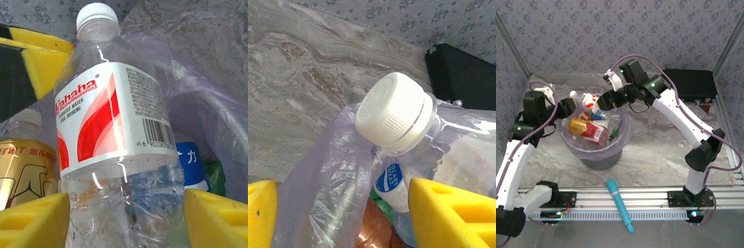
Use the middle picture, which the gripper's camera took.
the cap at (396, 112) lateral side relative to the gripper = right
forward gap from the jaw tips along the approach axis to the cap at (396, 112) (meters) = 0.04
